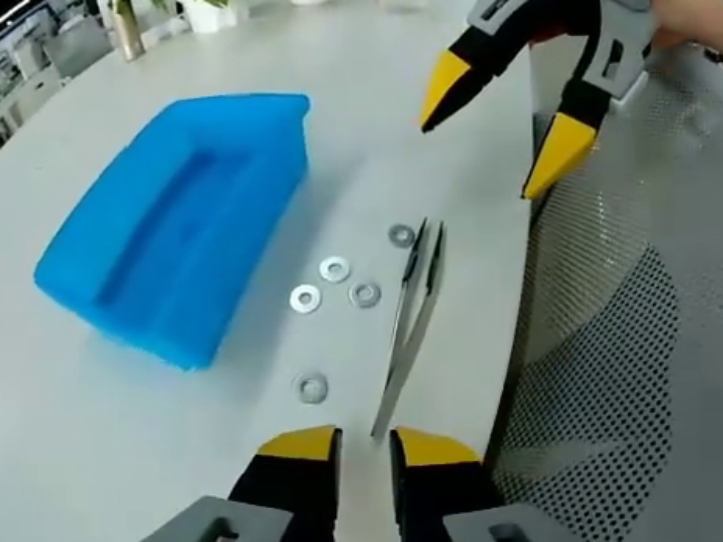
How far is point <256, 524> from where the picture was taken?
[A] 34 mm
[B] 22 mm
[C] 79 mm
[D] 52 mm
[D]
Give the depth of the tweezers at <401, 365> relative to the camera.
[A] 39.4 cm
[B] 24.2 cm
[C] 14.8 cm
[C]
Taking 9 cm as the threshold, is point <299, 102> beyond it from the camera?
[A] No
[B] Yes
[B]
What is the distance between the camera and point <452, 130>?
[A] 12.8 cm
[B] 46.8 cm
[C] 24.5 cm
[C]
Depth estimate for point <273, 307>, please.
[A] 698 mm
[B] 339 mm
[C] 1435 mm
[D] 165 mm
[D]
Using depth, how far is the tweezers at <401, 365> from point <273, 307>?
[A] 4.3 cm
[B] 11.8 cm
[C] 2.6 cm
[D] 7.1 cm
[D]
